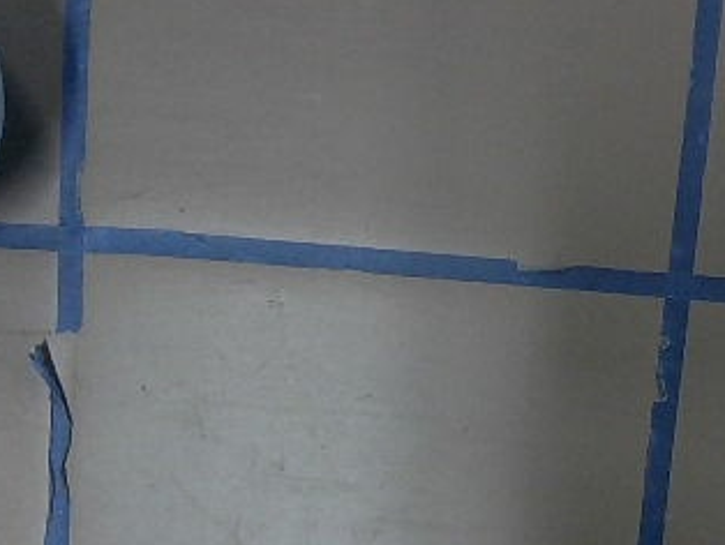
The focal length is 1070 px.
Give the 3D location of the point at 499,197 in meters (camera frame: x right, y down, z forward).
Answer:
(0.054, -0.029, 0.418)

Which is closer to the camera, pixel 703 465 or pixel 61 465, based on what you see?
pixel 703 465

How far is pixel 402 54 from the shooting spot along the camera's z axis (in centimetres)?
42.0

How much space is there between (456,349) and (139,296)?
0.127 m

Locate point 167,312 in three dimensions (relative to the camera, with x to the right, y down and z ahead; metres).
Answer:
(-0.077, 0.016, 0.433)

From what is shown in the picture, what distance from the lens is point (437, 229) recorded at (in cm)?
42.1

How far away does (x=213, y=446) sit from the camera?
0.433 m

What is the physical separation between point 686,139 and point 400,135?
0.363 feet

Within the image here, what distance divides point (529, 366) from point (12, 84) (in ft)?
0.751

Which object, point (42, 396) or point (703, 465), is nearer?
point (703, 465)

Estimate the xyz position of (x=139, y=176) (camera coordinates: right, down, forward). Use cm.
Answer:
(-8.6, -3.7, 43.2)

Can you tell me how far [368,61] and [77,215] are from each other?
0.129 meters

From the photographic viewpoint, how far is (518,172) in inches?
16.41

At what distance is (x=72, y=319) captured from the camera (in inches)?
17.21

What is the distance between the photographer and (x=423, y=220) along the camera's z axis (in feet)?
1.383

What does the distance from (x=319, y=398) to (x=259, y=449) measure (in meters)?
0.032

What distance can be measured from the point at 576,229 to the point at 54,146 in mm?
206

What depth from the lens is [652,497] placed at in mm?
416

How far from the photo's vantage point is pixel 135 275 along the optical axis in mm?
434

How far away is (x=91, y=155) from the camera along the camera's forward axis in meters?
0.434
